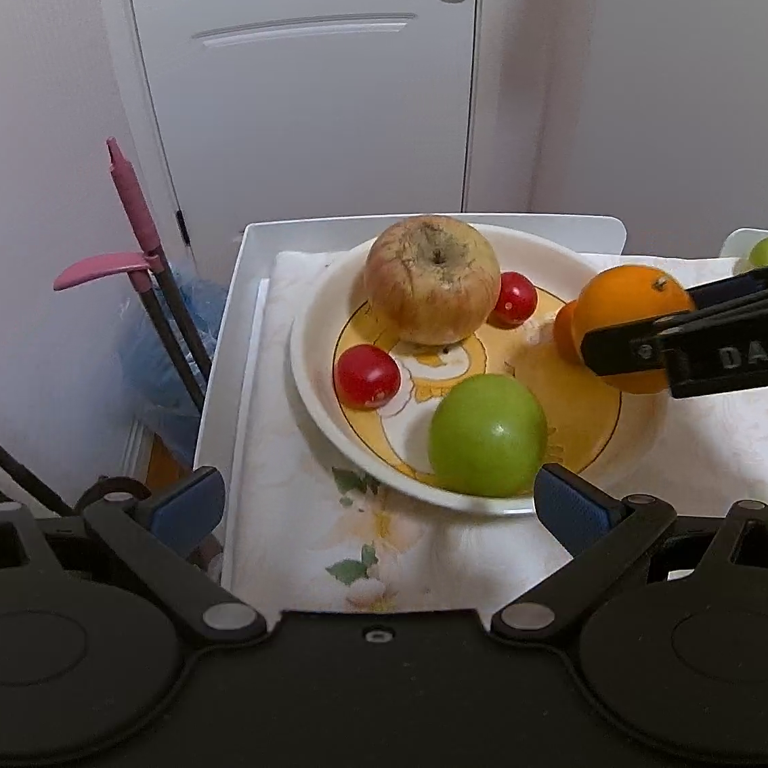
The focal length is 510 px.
grip width for the green apple located at <488, 437>:
51 millimeters
spatial distance the large pale apple located at <432, 279> to the white plate located at <309, 362>:
73 millimeters
the large pale apple located at <432, 279> width (real):
70 millimeters
